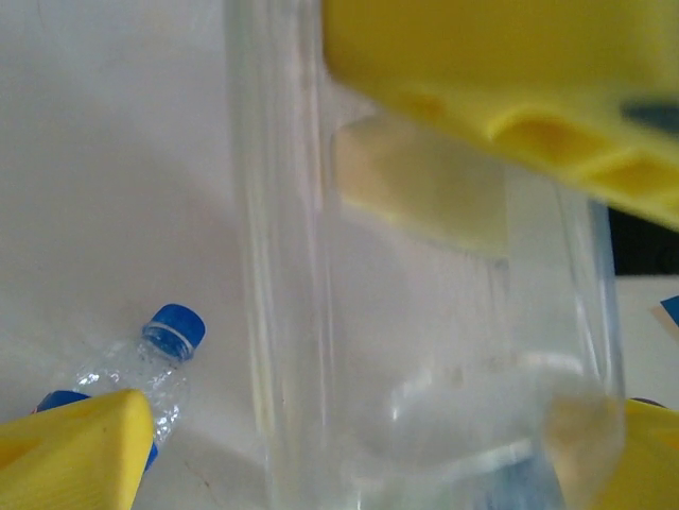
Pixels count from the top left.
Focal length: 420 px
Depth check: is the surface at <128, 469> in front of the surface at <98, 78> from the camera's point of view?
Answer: yes
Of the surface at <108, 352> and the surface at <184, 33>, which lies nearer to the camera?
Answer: surface at <108, 352>
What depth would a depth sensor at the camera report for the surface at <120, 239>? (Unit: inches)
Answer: 10.6
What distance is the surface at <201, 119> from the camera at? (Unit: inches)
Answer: 14.3
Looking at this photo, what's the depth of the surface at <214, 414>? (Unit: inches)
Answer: 10.1
